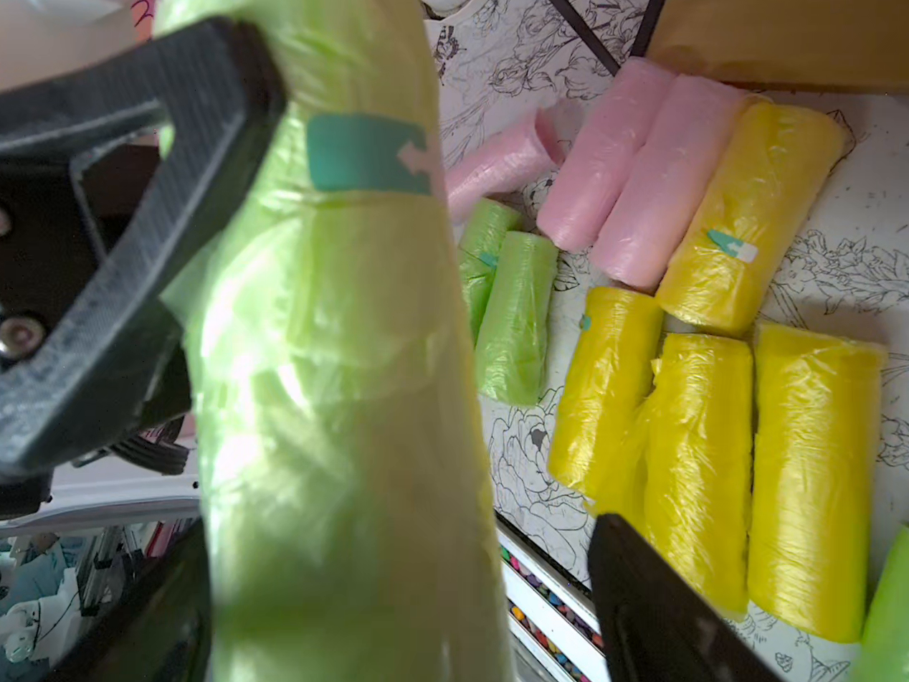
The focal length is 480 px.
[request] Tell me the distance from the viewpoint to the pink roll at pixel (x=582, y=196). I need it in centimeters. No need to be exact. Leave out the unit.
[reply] 38
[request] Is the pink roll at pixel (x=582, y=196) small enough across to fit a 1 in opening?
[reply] No.
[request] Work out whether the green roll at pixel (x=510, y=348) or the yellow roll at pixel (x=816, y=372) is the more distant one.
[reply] green roll
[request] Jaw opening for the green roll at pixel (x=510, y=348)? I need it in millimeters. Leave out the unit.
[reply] 51
